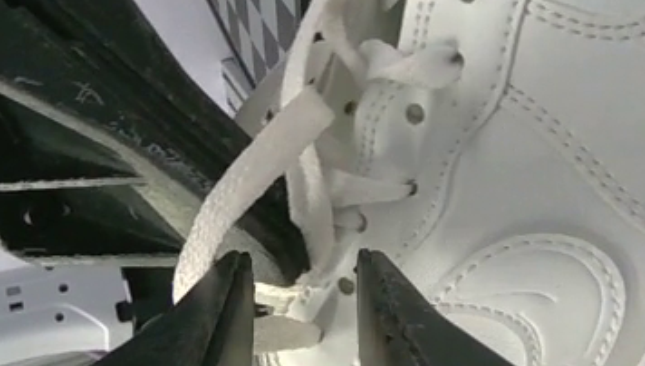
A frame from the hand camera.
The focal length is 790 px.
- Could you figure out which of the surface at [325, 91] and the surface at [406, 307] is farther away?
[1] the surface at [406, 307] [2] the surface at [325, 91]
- 2
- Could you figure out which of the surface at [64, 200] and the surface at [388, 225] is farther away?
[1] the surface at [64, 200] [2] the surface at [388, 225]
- 1
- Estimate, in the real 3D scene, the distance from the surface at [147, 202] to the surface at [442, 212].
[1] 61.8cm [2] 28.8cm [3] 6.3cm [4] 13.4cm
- 3
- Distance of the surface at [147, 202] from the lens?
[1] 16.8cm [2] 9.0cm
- 1
